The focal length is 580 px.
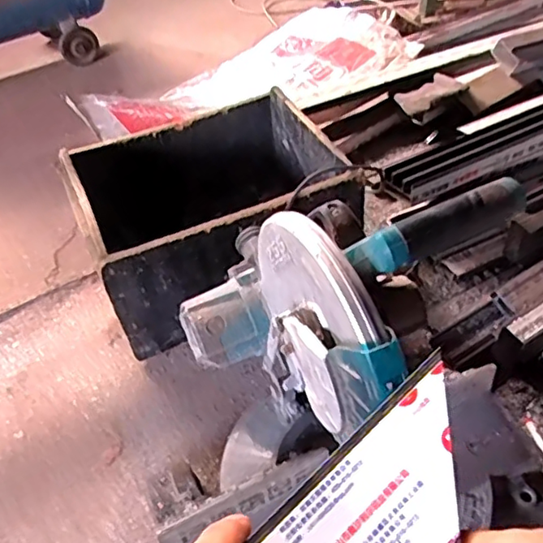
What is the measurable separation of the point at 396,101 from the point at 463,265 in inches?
19.55

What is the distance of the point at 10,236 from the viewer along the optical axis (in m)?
1.21

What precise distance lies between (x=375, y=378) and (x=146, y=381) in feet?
1.89

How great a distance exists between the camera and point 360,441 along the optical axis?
0.25 meters

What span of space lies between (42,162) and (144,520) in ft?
3.06

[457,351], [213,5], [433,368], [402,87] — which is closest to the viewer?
[433,368]

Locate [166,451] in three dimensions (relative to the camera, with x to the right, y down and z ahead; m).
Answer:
(-0.153, 0.263, 0.856)

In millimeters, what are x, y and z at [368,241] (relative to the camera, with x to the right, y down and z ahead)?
(83, -26, 501)

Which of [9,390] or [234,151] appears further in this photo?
[234,151]

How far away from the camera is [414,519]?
0.23 meters

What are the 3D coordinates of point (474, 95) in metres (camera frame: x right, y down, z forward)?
(0.449, -0.390, 1.289)

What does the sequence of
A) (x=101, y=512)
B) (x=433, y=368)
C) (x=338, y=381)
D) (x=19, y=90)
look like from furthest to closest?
(x=19, y=90) → (x=101, y=512) → (x=338, y=381) → (x=433, y=368)

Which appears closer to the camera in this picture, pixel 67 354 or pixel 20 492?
pixel 20 492

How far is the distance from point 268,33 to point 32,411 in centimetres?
136.1

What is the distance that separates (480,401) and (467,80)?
0.86 m

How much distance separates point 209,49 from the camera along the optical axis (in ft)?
5.86

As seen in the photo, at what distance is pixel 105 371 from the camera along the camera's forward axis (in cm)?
96.5

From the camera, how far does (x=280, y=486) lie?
2.250 ft

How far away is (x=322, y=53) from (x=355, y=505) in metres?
1.52

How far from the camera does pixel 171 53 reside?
5.800ft

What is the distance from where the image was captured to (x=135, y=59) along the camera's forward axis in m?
1.74

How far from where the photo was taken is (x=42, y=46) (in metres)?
1.84

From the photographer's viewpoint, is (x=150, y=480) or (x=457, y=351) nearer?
(x=150, y=480)
